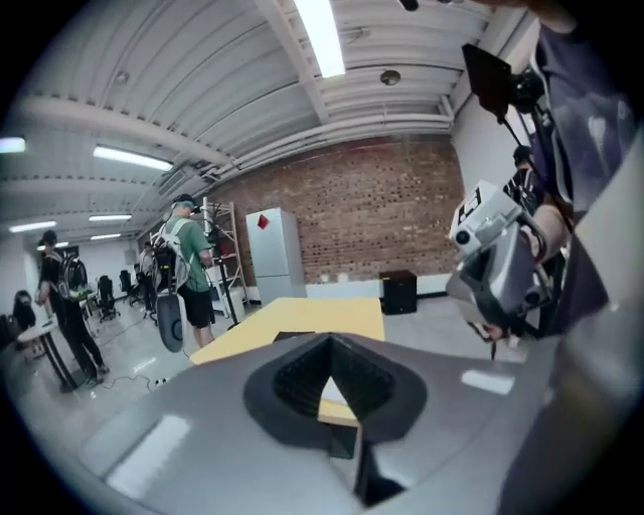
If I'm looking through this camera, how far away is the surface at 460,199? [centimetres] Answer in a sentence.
The camera sees the surface at 460,199 at a depth of 173cm.
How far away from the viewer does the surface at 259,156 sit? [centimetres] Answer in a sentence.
From where the picture was taken, the surface at 259,156 is about 204cm away.
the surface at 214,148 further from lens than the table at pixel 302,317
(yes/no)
yes
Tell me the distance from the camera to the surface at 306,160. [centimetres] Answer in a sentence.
The distance between the lens and the surface at 306,160 is 218cm.
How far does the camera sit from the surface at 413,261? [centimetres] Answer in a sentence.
The depth of the surface at 413,261 is 203cm.
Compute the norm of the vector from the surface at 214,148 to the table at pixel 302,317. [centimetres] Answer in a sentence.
The real-world distance between the surface at 214,148 and the table at pixel 302,317 is approximately 306cm.
